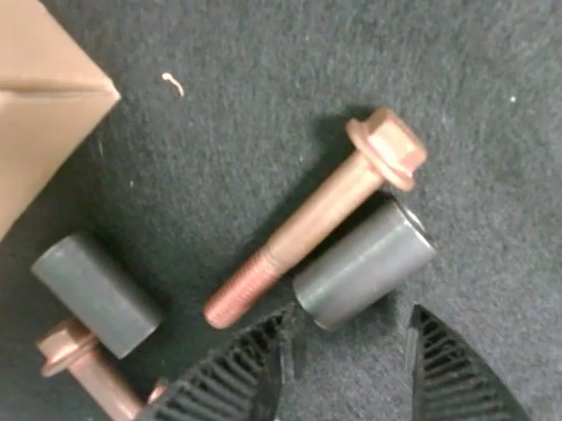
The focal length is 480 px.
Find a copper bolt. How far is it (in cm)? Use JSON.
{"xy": [318, 225], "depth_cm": 12.6}
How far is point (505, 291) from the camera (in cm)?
12.8
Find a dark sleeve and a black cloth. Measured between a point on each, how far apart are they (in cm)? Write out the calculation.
Dark sleeve: at (364, 266), depth: about 12.5 cm
Black cloth: at (530, 126), depth: about 11.5 cm
Gap in the image plane: about 5.2 cm
Depth gap = 12.5 - 11.5 = 1.0 cm
Total distance = sqrt(gap in the image plane^2 + depth gap^2) = sqrt(5.2^2 + 1.0^2) = 5.3 cm
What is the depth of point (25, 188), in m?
0.14
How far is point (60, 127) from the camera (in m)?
0.12
